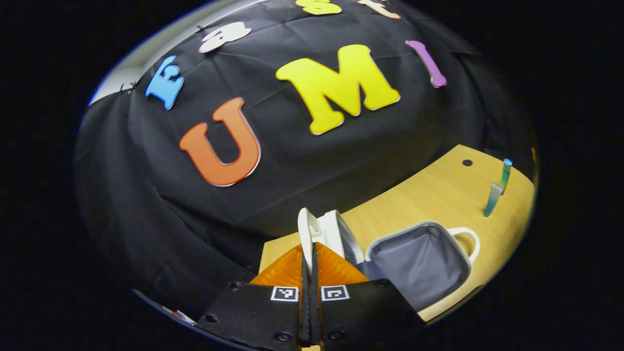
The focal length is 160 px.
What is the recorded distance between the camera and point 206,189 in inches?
19.15

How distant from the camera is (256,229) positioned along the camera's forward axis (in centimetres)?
57.2

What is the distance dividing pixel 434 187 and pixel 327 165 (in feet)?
1.321

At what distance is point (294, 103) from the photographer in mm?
414

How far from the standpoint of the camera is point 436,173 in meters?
0.467

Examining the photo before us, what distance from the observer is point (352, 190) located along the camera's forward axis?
1.762 ft

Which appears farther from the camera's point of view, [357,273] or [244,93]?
[244,93]

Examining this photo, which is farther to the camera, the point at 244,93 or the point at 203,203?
the point at 203,203

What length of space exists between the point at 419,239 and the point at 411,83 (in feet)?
1.915

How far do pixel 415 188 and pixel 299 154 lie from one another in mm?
442

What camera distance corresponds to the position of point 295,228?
1.902 feet

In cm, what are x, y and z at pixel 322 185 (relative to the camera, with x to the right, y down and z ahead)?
(4.0, 3.2, 52.4)

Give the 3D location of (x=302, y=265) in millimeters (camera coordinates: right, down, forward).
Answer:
(-6, 73, 96)

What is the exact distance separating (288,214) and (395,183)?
0.429 m

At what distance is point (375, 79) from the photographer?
0.375 metres

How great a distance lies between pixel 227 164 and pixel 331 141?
352 mm

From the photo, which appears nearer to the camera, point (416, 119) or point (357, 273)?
point (357, 273)

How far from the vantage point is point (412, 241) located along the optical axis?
1.025 ft

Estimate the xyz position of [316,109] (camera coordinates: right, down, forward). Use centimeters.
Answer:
(1.6, -22.9, 42.2)

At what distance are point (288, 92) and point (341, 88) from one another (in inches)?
6.36

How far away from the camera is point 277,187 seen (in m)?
0.516
